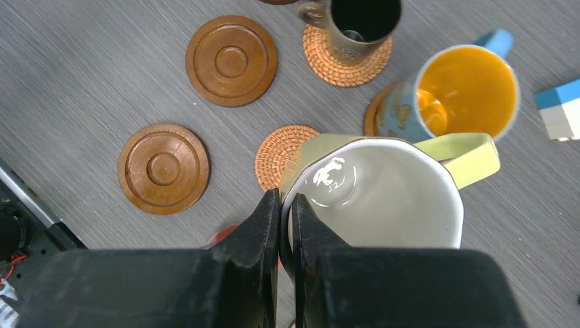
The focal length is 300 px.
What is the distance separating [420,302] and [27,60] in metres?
0.499

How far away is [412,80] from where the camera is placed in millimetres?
246

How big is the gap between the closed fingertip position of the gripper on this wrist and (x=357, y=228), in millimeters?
49

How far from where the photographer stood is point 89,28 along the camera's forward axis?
0.364 m

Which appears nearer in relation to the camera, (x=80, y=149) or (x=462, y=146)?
(x=462, y=146)

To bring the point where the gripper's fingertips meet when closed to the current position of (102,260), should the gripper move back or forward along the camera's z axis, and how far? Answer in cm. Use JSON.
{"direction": "back", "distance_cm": 11.6}

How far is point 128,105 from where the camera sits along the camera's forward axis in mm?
361

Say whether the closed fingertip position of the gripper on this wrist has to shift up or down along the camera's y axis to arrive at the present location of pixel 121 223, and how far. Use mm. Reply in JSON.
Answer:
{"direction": "down", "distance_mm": 54}

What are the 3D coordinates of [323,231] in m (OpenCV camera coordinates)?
(0.010, 0.021, 0.091)

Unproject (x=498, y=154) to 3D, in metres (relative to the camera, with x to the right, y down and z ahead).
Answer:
(0.251, -0.013, 0.355)

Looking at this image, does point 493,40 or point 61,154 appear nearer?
point 493,40

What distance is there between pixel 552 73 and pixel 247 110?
0.375m

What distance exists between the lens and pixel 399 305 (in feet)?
0.099

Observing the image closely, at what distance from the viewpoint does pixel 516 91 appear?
0.762 ft

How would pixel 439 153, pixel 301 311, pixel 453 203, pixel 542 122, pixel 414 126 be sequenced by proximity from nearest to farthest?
pixel 301 311 → pixel 453 203 → pixel 439 153 → pixel 414 126 → pixel 542 122

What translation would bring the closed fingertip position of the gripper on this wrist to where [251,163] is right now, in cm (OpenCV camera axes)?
(-4.6, -1.9, 20.8)

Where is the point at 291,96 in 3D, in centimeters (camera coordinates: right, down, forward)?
(0.0, -8.4, 35.9)

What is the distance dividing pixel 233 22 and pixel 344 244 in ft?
1.131

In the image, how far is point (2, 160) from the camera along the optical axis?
361mm

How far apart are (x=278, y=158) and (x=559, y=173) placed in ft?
1.115

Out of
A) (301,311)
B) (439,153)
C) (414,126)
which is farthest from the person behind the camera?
(414,126)

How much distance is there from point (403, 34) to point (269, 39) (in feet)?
0.539

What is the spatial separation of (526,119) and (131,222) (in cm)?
49.6

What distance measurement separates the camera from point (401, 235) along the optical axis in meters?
0.152

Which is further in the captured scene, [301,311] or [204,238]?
[204,238]

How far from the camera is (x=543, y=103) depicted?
346 mm

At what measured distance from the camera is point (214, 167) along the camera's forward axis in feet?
1.173
